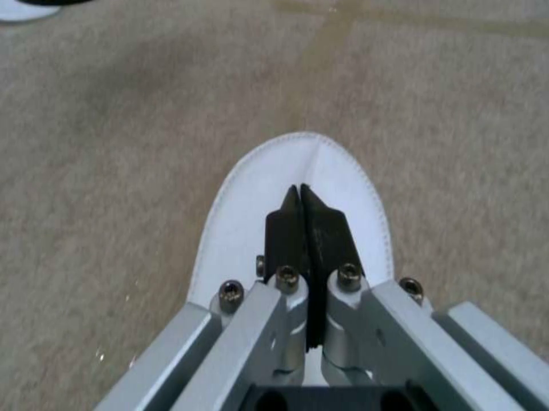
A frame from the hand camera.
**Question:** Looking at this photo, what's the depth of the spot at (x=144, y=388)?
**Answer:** I'd estimate 2.3 inches.

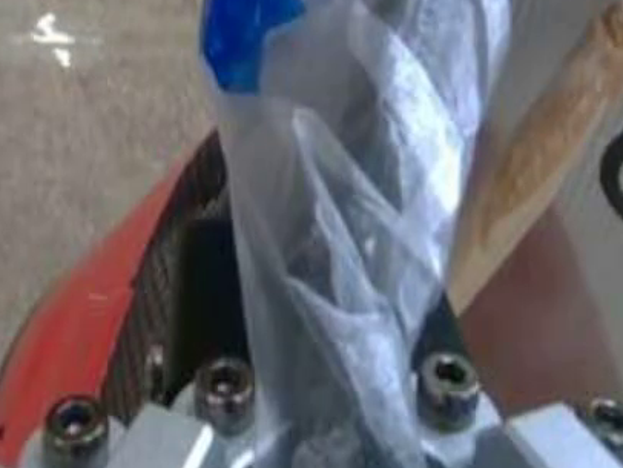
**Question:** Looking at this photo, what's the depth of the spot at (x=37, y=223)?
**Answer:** I'd estimate 18.3 inches.

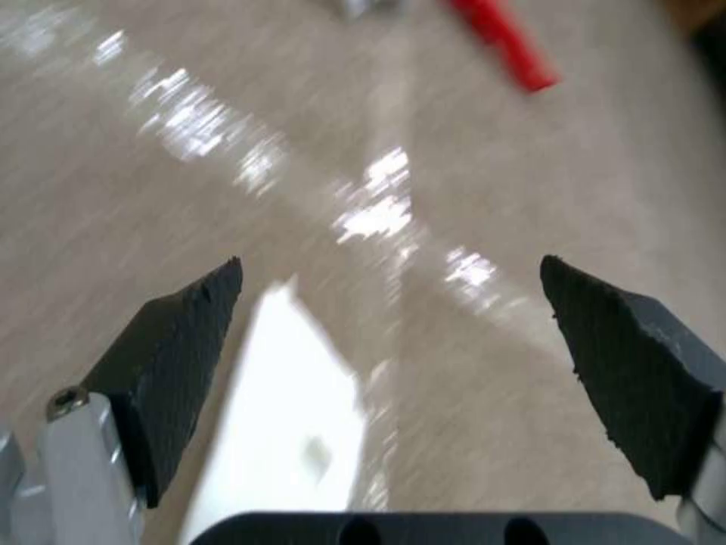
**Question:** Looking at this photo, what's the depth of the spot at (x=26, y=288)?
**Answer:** I'd estimate 7.3 inches.

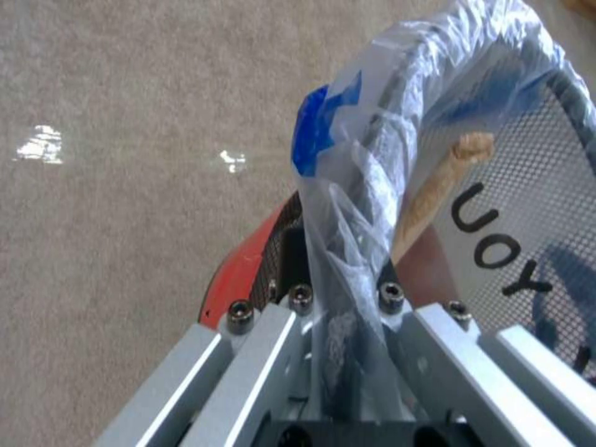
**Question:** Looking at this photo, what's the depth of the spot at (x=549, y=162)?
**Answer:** I'd estimate 6.5 inches.

